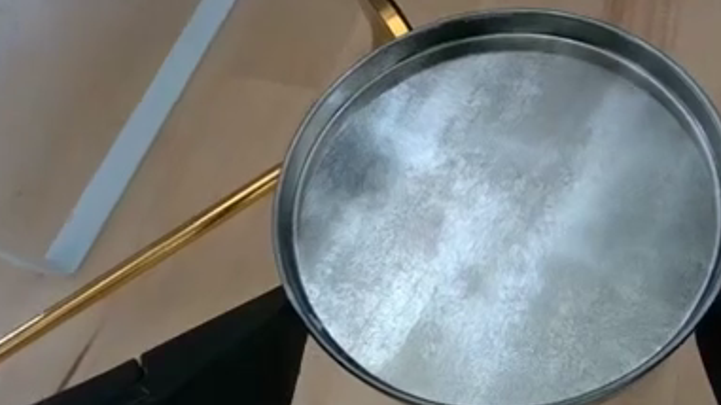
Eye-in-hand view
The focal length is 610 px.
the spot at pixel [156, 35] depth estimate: 0.279 m
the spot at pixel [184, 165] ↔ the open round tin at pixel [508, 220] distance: 0.174 m
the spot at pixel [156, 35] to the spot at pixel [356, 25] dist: 0.091 m
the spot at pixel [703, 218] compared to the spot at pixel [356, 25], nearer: The spot at pixel [703, 218]
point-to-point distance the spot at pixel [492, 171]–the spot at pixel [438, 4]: 0.164 m
